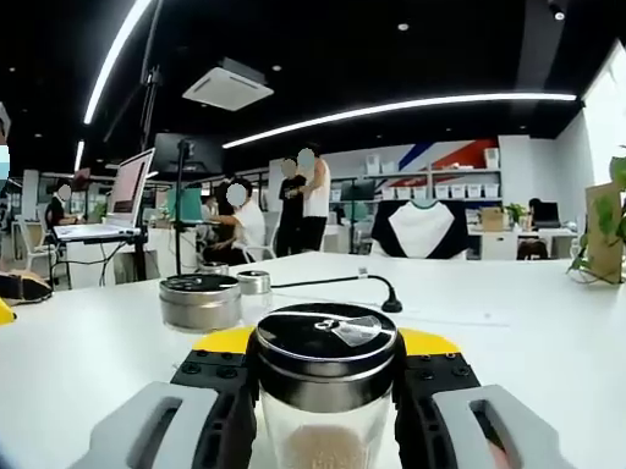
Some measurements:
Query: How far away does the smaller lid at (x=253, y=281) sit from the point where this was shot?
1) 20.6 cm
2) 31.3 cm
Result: 2
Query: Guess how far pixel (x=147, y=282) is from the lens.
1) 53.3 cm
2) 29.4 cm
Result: 1
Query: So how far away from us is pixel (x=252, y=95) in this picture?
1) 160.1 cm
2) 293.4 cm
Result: 2
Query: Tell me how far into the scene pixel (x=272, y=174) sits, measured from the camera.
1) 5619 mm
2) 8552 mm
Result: 1
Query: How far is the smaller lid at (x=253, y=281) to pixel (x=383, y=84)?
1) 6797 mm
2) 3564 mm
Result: 2
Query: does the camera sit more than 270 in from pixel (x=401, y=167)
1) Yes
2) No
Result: 2
